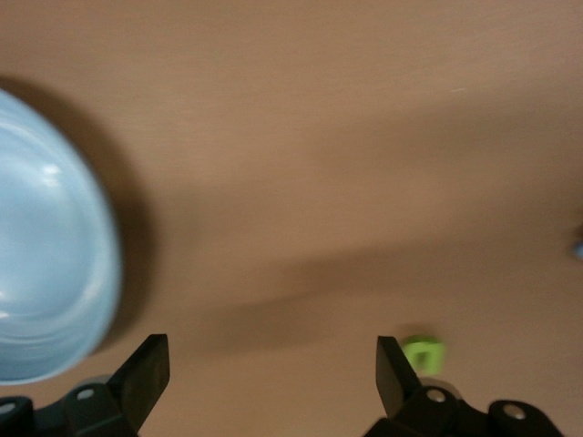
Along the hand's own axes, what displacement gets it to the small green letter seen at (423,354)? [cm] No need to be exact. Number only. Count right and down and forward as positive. 9, 3, 6
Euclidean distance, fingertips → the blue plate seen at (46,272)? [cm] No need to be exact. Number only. 17
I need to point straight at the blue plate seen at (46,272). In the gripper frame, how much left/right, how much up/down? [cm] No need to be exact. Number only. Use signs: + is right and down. -15, -2
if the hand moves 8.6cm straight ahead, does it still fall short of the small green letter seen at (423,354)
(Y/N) N
